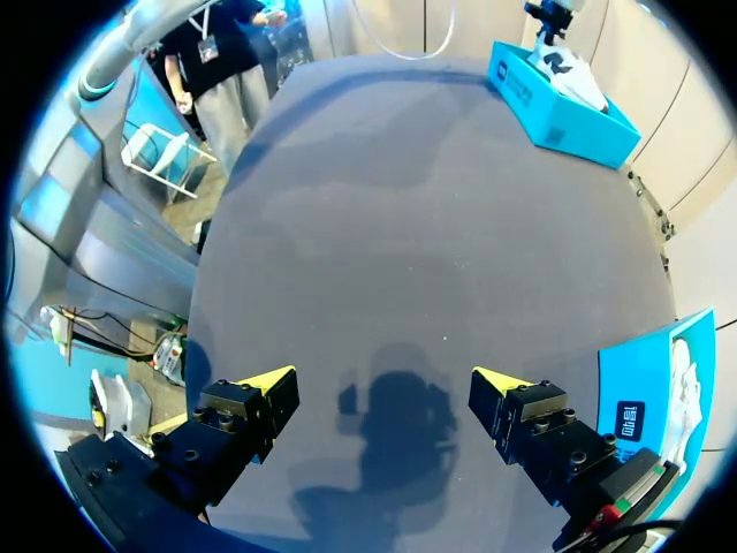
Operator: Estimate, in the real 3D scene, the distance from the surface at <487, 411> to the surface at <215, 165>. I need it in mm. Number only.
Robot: 2397
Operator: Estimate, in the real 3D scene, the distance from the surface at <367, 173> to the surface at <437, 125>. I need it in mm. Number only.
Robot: 193
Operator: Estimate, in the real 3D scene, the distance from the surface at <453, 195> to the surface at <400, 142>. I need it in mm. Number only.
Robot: 151
